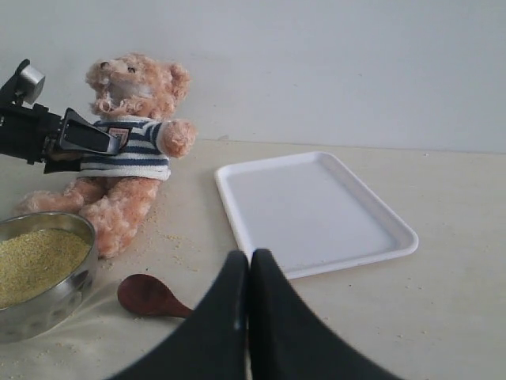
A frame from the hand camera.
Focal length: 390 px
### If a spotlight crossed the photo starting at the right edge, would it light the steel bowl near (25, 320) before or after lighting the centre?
After

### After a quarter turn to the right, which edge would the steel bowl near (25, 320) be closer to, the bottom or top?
Top

